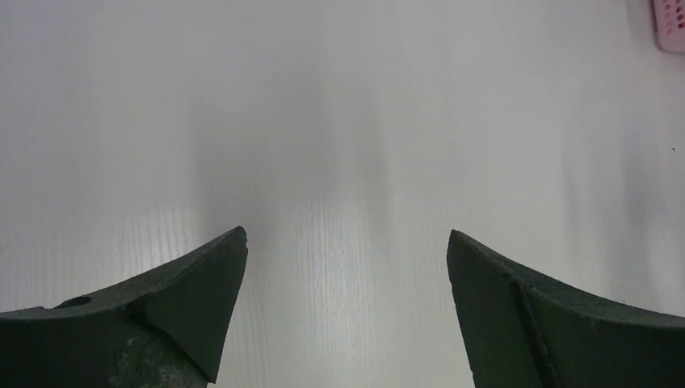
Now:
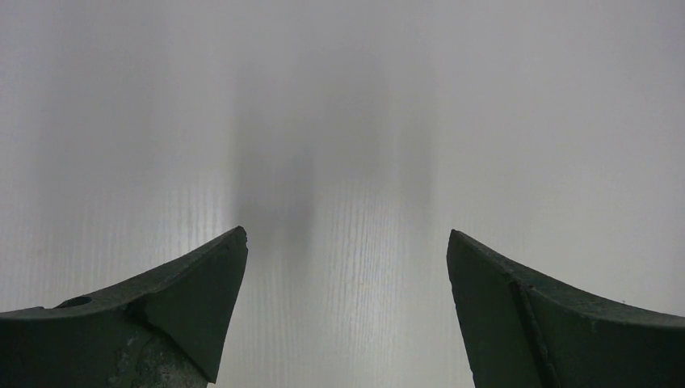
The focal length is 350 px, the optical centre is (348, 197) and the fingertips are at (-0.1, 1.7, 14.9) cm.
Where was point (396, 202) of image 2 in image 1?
[354, 209]
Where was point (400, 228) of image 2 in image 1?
[360, 233]
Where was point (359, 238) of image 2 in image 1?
[322, 244]
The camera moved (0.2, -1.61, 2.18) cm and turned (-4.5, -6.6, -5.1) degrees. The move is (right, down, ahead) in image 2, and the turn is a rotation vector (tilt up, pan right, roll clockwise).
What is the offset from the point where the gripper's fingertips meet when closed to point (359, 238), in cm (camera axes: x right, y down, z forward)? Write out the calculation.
Same point in image 1: (322, 244)
Lens distortion: small
Without the rotation = (322, 244) rotated by (4.5, 6.6, 5.1) degrees = (360, 215)
Parallax in y = 215 - 238 = -23 px
Pixels from centre = 215 - 197 = 18 px
Depth = (focal length × move down - pixels from centre × move ahead) / parallax = (350 × (-1.61) - 18 × 2.18) / (-23) = (-563.5 - 39.24) / (-23) = -602.74 / (-23) = 26.2 cm
Right of the camera = (x - centre x) × depth / focal length = (359 - 348) × 26.2 / 350 = 0.8 cm
Down from the camera = (y - centre y) × depth / focal length = (238 - 197) × 26.2 / 350 = 3.1 cm
From the fingertips = (right, down, depth) - fingertips = (0.8, 3.1, 26.2) - (-0.1, 1.7, 14.9) = (0.9, 1.4, 11.3) cm
Between the fingers? no
